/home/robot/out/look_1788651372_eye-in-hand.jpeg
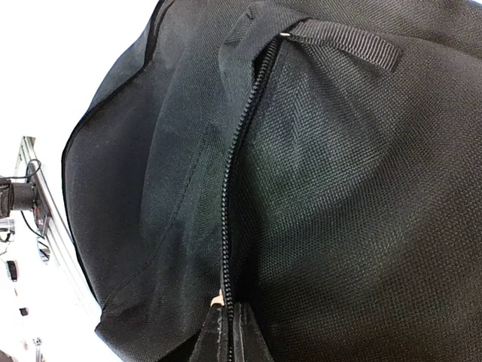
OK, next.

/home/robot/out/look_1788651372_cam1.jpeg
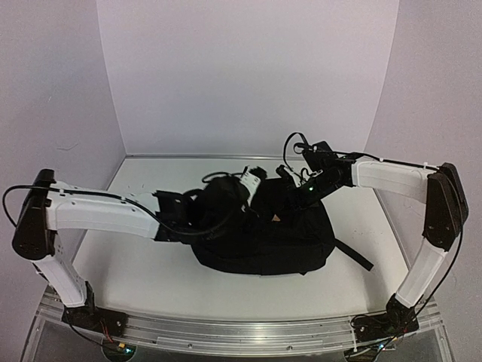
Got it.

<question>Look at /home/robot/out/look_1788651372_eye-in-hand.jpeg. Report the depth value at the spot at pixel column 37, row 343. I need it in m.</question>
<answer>0.538 m</answer>
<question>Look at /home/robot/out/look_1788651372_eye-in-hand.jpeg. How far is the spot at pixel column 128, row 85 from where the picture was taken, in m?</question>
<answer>0.217 m</answer>
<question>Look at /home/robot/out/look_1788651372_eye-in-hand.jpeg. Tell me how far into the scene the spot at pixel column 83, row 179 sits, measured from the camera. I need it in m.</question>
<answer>0.201 m</answer>
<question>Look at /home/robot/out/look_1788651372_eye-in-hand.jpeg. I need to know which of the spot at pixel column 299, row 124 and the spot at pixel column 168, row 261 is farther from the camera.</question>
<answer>the spot at pixel column 168, row 261</answer>
